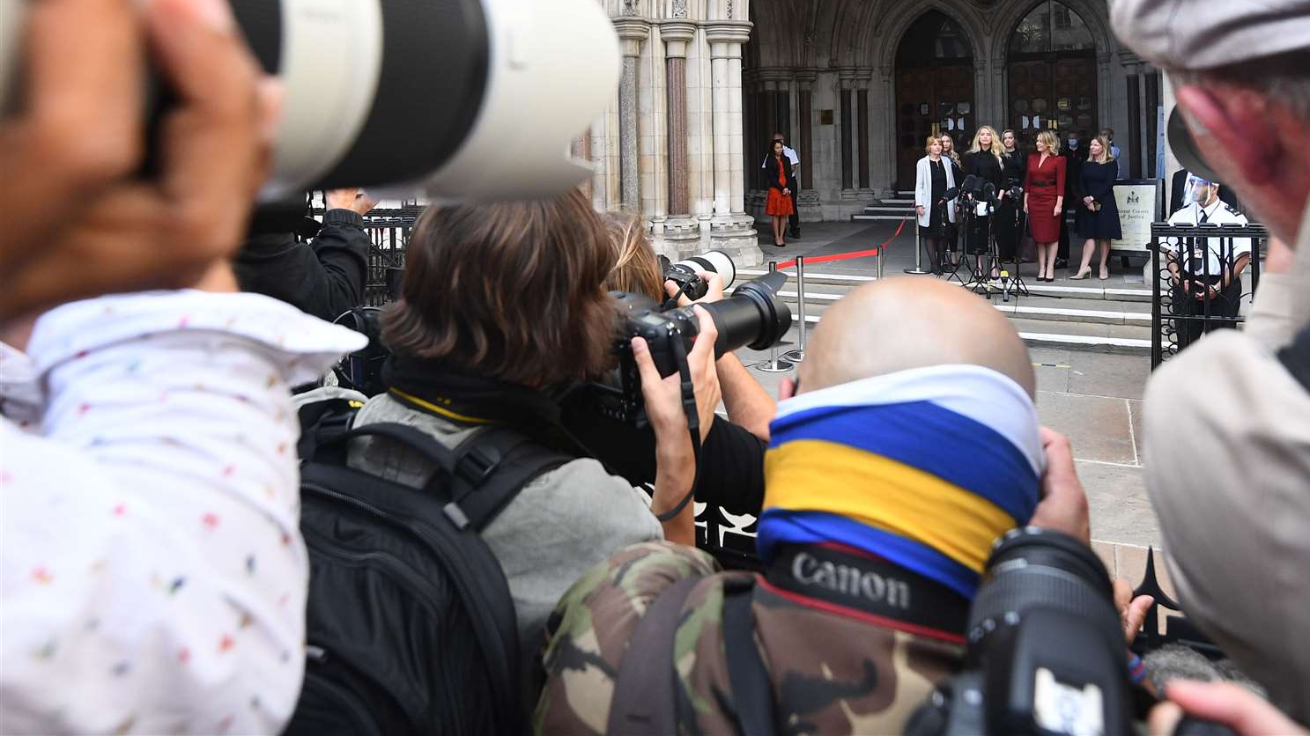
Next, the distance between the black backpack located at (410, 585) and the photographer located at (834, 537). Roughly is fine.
Approx. 0.37 metres
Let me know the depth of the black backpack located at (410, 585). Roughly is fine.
Approx. 0.96 metres
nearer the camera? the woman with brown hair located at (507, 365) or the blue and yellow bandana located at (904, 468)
The blue and yellow bandana
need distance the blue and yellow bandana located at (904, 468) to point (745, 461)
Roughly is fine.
Approx. 0.65 metres
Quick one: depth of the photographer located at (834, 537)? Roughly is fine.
Approx. 0.79 metres
